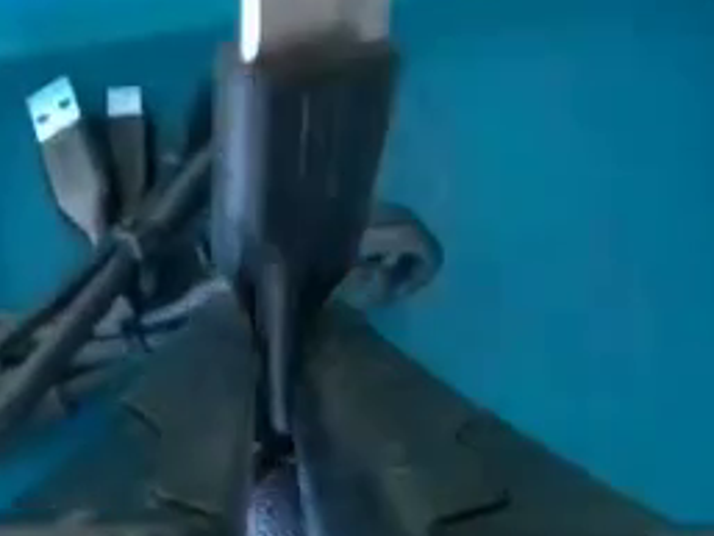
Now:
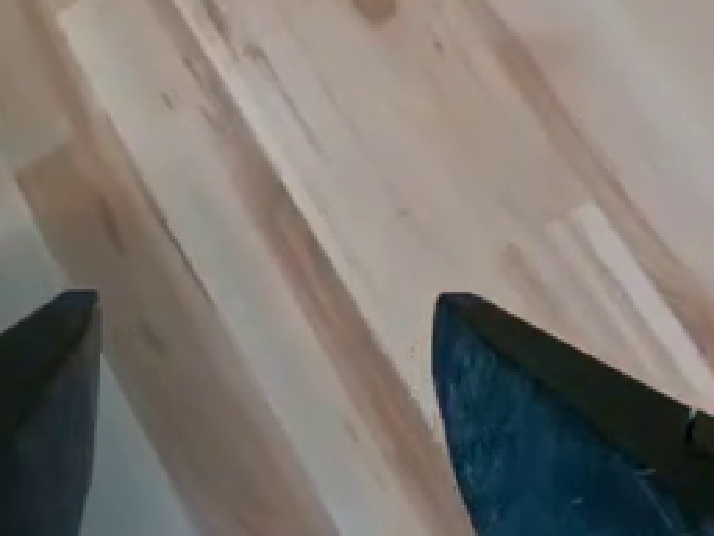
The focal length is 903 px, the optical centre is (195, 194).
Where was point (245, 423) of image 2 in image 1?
out of view
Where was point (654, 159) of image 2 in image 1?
out of view
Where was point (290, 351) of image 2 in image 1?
out of view
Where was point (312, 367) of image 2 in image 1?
out of view
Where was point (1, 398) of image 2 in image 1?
on the gripper
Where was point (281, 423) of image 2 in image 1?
out of view
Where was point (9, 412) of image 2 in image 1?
on the gripper
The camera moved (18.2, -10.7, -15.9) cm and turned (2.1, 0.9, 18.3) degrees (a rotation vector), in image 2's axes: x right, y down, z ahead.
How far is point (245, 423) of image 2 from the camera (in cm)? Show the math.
Same point in image 1: out of view, so can't triangulate
Estimated depth ~ 32.1 cm
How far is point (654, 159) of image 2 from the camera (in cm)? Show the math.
Same point in image 1: out of view, so can't triangulate
Estimated depth ~ 31.4 cm
